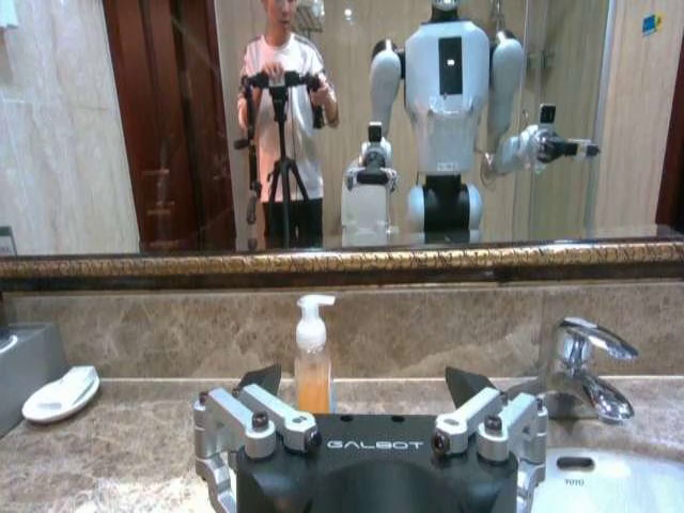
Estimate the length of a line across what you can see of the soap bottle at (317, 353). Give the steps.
True span ≈ 4.3 cm
Opposite edges: (298, 353), (329, 354)
Span in the image = sqrt((329 - 298)^2 + (354 - 353)^2) = 31 px
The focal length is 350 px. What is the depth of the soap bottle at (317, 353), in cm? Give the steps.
Distance = focal length * true span / span in the image = 350 * 4.3 / 31 = 48.5 cm
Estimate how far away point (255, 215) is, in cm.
169.9
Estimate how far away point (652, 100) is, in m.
1.71
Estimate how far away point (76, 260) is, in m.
0.59
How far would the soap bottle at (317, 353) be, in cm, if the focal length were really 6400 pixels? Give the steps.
Distance = focal length * true span / span in the image = 6400 * 4.3 / 31 = 887.7 cm
